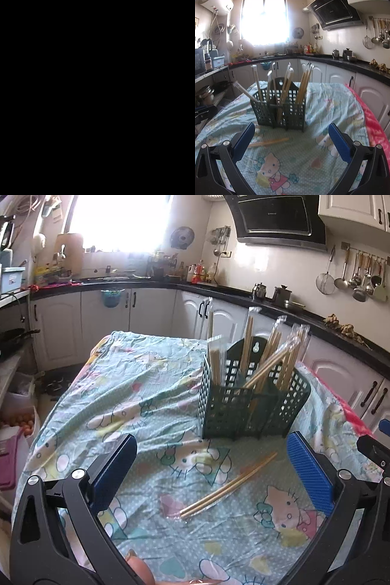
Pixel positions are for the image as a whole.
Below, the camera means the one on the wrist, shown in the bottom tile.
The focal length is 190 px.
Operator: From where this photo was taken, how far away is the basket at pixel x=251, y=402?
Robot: I'd estimate 26.7 centimeters.
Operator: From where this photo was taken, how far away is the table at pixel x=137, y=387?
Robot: I'd estimate 39.0 centimeters.
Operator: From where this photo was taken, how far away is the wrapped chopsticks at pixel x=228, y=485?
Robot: I'd estimate 23.0 centimeters.
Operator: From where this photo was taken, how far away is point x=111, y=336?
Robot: I'd estimate 58.8 centimeters.
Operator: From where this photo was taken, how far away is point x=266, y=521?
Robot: I'd estimate 18.3 centimeters.
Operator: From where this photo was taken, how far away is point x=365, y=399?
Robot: I'd estimate 50.9 centimeters.
